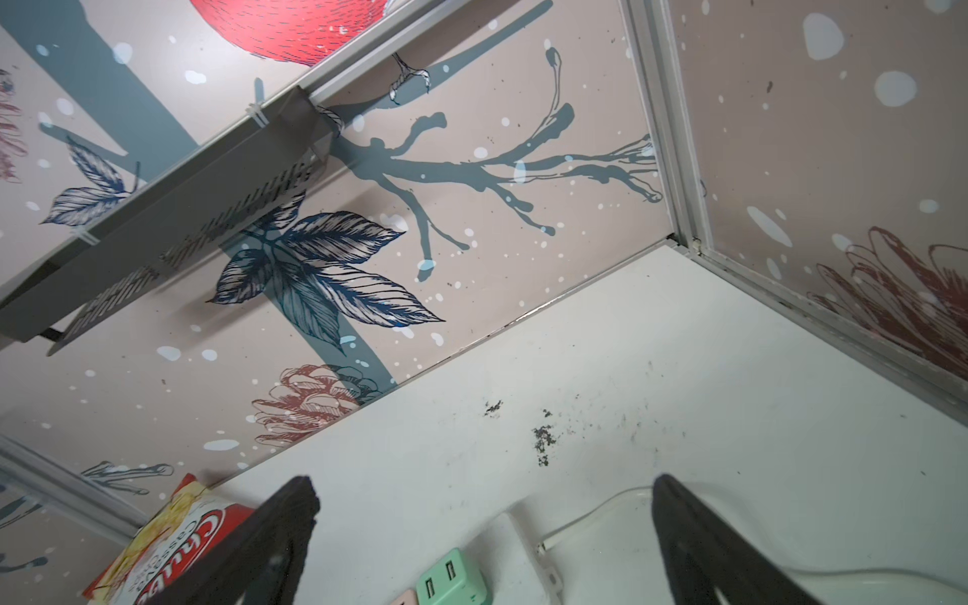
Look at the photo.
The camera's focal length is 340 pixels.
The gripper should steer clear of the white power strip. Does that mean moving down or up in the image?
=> up
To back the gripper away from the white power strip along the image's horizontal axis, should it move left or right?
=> left
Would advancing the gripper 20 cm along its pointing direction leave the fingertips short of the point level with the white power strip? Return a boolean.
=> false
